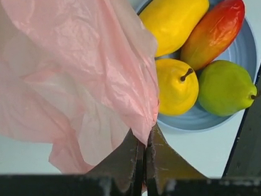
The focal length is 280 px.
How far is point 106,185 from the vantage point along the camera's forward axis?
3.8 cm

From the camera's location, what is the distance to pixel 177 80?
0.295 meters

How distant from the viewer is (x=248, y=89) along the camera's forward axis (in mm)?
316

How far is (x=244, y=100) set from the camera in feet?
1.030

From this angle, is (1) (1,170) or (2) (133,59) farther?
(1) (1,170)

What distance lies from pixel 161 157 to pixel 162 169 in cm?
1.2

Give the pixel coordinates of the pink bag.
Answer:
(46, 42)

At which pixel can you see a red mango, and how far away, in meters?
(215, 32), 0.337 meters

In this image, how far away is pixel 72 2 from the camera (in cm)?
12.9

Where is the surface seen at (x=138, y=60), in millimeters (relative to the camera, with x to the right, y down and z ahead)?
(4, -18, 132)

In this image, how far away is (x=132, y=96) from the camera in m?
0.125

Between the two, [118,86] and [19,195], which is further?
[118,86]

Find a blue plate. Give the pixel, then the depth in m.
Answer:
(249, 50), 0.393 m

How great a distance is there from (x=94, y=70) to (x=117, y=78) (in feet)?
0.037

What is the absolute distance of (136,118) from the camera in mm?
121

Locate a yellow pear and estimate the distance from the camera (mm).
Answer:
(175, 87), 299 mm

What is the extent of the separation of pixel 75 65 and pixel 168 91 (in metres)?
0.192

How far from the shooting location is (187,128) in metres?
0.371

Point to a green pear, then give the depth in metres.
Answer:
(225,87), 0.325 metres

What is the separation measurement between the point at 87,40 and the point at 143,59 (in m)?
0.027

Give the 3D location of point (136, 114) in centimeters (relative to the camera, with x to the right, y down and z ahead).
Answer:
(0.3, 0.7, 12.2)

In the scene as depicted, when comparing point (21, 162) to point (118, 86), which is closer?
point (118, 86)

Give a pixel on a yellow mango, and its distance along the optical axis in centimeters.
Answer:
[174,18], 32.6 centimeters
